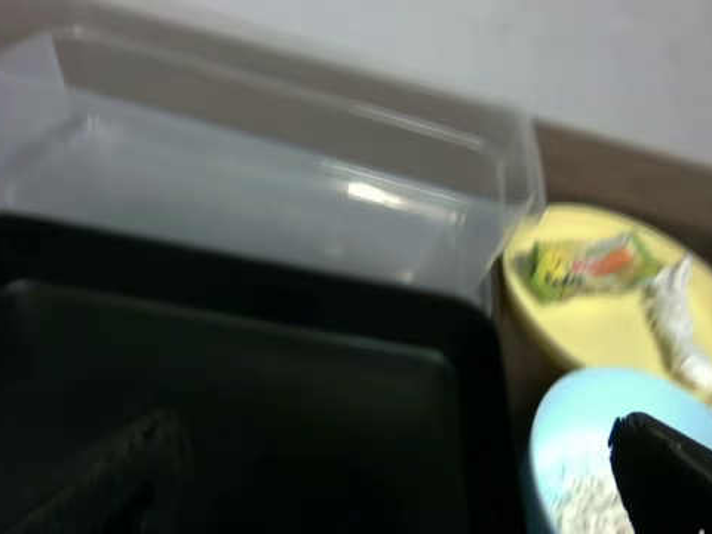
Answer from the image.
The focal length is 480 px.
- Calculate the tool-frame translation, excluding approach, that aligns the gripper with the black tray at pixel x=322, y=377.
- Left: 4.0 cm / down: 8.9 cm.
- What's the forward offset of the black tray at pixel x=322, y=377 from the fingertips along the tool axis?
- 12.9 cm.
